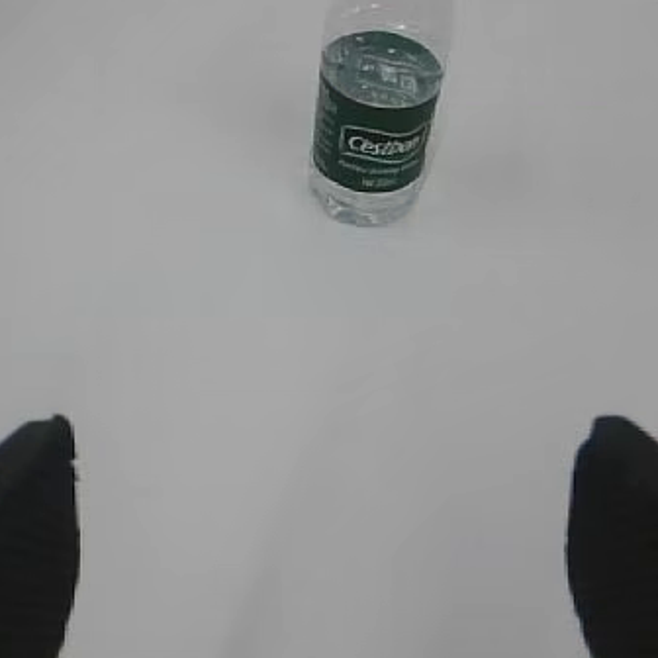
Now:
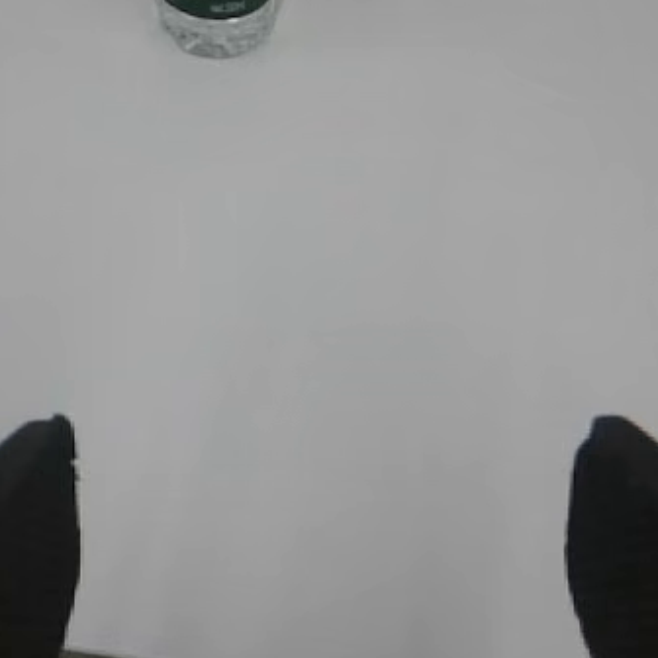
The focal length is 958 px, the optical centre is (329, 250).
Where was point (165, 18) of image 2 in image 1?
[314, 184]
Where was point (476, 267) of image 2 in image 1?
hidden
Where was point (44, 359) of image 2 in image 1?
[164, 524]
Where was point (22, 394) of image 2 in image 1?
[139, 560]
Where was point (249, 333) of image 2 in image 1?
[369, 522]
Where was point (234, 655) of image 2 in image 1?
out of view
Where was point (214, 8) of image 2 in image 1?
[365, 182]
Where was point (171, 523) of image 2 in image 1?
out of view
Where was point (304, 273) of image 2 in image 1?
[430, 462]
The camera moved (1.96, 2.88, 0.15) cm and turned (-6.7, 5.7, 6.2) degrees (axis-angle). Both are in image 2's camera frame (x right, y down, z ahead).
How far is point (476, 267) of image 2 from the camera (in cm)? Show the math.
Match in image 1: hidden, so can't triangulate
Estimated depth ≈ 42.6 cm
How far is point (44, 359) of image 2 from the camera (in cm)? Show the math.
Match in image 1: (164, 524)
Lens distortion: small
With the camera's turn undone = (164, 524) rotated by (6.7, -5.7, -6.2) degrees = (95, 432)
Shift in y = 432 − 359 = 73 px
Pixels from centre = 432 − 250 = 182 px
Depth = (focal length × move down − pixels from centre × move ahead) / shift = (958 × 2.88 − 182 × 0.15) / 73 = (2759.04 − 27.3) / 73 = 2731.74 / 73 = 37.4 cm
